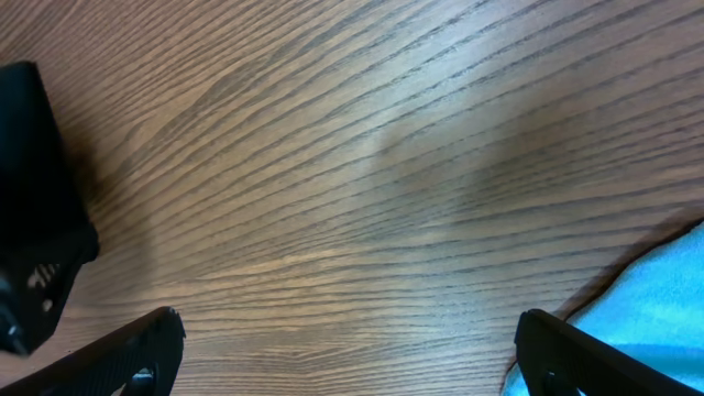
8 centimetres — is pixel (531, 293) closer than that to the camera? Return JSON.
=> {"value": false}
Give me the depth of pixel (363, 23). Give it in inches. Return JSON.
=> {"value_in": 7.0}
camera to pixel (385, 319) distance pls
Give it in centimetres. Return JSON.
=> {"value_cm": 22.5}
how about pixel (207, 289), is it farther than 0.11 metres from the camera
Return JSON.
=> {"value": true}
